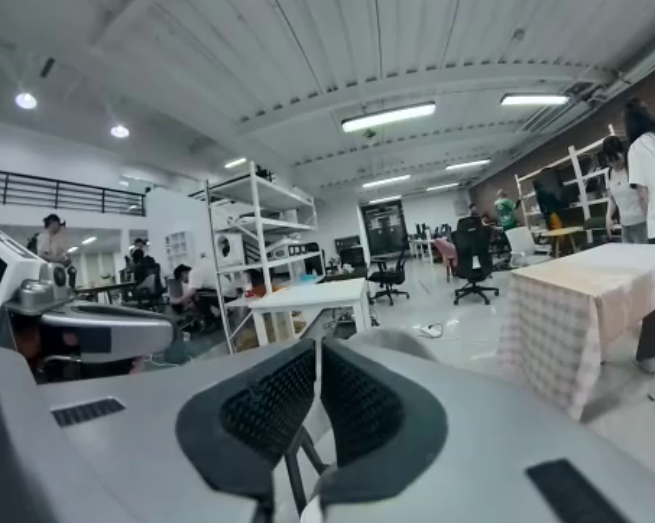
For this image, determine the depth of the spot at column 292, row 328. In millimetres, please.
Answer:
I'd say 2148 mm.
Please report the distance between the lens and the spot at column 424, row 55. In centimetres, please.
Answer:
Roughly 165.9 cm.
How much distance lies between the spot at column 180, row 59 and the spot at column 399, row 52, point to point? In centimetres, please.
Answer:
Estimated: 220.7 cm.
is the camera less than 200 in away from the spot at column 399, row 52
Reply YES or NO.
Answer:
YES.
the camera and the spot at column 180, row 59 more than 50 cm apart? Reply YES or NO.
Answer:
YES.
